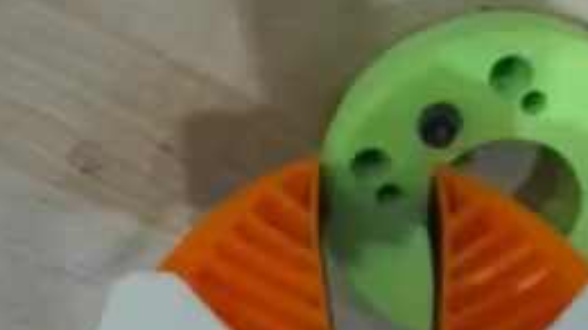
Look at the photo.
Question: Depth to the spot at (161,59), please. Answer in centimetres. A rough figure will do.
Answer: About 21 cm from the camera.

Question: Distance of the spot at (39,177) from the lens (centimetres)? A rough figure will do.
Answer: Its depth is about 22 cm.

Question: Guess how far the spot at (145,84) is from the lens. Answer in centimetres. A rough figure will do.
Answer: 21 cm.

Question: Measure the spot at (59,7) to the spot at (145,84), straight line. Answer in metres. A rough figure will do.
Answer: Roughly 0.03 m.

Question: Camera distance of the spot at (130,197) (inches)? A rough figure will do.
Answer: Estimated at 9 in.

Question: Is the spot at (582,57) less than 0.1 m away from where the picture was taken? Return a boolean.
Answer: False

